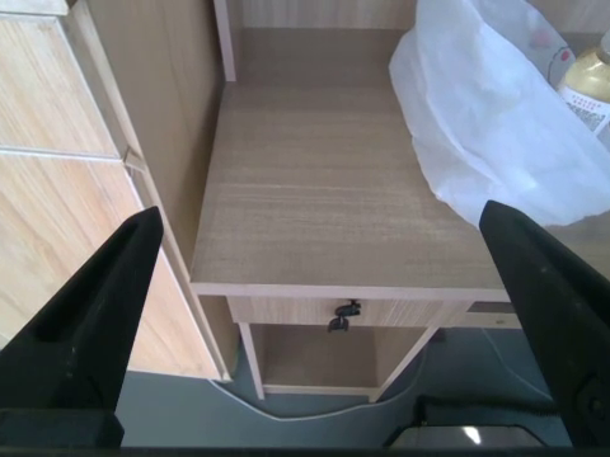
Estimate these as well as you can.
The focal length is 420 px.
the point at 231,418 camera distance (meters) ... 1.025
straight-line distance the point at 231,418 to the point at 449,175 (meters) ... 0.838
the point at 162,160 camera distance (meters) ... 0.437
